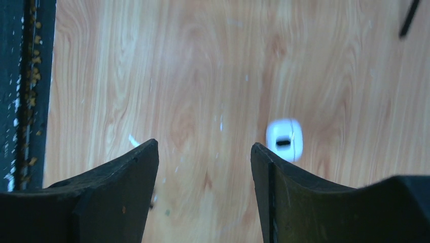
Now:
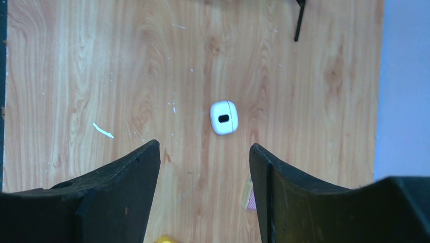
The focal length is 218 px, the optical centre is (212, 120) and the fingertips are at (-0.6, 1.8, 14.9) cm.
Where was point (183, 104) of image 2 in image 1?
[233, 119]
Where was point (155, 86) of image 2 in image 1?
[201, 96]
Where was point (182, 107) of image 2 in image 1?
[230, 124]
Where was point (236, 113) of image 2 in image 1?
[301, 135]
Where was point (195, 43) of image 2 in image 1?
[253, 43]
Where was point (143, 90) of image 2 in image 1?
[186, 100]
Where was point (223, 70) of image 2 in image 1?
[289, 78]
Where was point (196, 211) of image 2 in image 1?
out of view
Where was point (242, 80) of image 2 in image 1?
[313, 91]
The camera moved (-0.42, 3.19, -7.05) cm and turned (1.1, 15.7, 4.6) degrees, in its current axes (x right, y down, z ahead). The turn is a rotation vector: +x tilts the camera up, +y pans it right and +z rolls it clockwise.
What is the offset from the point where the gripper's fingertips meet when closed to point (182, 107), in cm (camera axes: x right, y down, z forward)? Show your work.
Match in image 1: (230, 124)
Lens distortion: small
Corrected for the turn = (230, 124) rotated by (-1.1, -15.7, -4.6) degrees = (170, 129)
Shift in y = 129 - 107 = 22 px
Pixels from centre = 129 - 120 = 9 px
Depth = (focal length * move down - pixels from centre * move ahead) / shift = (218 * 3.19 - 9 * (-7.05)) / 22 = (695.42 - (-63.45)) / 22 = 758.87 / 22 = 34.5 cm
Right of the camera = (x - centre x) * depth / focal length = (182 - 212) * 34.5 / 218 = -4.7 cm
Down from the camera = (y - centre y) * depth / focal length = (107 - 120) * 34.5 / 218 = -2.1 cm
From the fingertips = (right, down, depth) - fingertips = (-4.7, -2.1, 34.5) - (-0.6, 1.8, 14.9) = (-4.1, -3.9, 19.6) cm
If I closed now, would that point be between the fingertips? no
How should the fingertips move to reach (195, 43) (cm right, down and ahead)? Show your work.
Match in image 1: (253, 43)
Lens distortion: small
Corrected for the turn = (253, 43) rotated by (-1.1, -15.7, -4.6) degrees = (187, 48)
Shift in x = 187 - 195 = -8 px, too small to triangulate
Depth by eye: about 35.3 cm
Right of the camera = (x - centre x) * depth / focal length = (195 - 212) * 35.3 / 218 = -2.8 cm
Down from the camera = (y - centre y) * depth / focal length = (43 - 120) * 35.3 / 218 = -12.5 cm
From the fingertips = (right, down, depth) - fingertips = (-2.8, -12.5, 35.3) - (-0.6, 1.8, 14.9) = (-2.2, -14.3, 20.4) cm
If I closed now, would that point be between the fingertips? no
